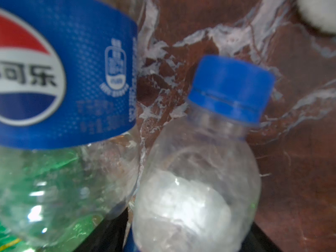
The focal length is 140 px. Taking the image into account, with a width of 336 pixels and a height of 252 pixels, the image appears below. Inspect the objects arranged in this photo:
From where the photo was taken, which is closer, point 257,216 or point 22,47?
point 22,47

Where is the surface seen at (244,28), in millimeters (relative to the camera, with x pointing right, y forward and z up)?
(39, 70, 46)

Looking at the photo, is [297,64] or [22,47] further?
[297,64]

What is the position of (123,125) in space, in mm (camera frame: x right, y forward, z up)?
(-20, 67, 0)

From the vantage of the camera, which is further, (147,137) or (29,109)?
(147,137)

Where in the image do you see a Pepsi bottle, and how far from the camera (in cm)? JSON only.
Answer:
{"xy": [44, 76], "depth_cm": 4.1}

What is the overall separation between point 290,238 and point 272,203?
0.101 feet

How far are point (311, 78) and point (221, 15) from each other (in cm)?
5.4

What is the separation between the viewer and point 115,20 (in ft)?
0.161

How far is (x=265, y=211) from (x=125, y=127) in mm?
107

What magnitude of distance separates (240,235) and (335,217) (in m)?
0.080

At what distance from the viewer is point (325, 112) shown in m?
0.071

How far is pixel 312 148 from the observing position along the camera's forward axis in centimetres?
7.7

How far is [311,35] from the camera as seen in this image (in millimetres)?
64

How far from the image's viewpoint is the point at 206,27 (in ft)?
0.244

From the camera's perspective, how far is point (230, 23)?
0.233ft

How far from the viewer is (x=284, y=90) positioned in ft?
0.238

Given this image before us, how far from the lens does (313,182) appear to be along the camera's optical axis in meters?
0.082
